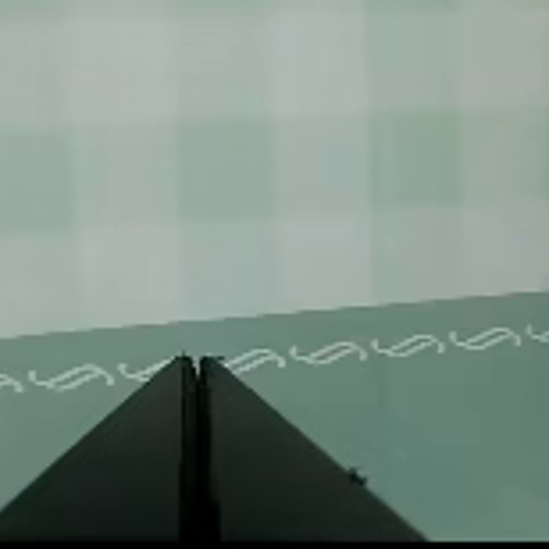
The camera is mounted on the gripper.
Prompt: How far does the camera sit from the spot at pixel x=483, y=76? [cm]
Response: 35.7 cm

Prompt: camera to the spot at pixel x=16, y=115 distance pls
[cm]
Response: 30.9 cm

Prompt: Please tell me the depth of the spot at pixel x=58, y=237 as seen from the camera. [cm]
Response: 31.9 cm

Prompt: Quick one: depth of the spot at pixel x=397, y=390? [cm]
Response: 36.6 cm

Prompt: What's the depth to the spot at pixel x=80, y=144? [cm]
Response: 31.7 cm

